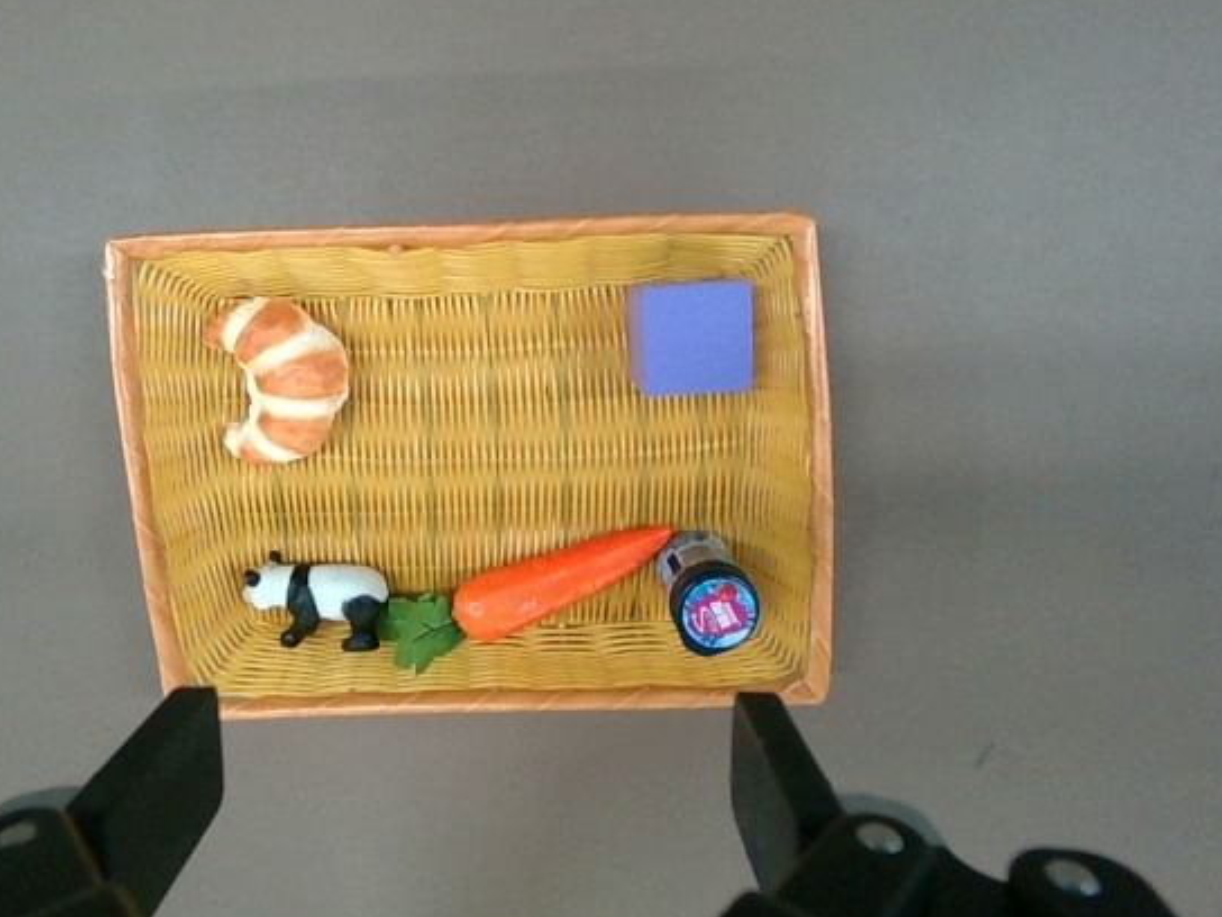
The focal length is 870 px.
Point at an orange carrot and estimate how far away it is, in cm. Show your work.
Location: (502, 601)
Endpoints: (456, 621), (665, 526)
Span in pixels = √((665 − 456)² + (621 − 526)²) = 230 px
True span ≈ 14.0 cm
Distance from the camera = focal length × true span ÷ span in pixels = 870 × 14.0 ÷ 230 = 53.0 cm
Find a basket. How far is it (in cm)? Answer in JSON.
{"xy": [495, 439], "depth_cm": 55.0}
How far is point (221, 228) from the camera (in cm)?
53.9
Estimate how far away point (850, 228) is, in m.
0.536
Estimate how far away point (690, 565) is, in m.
0.503
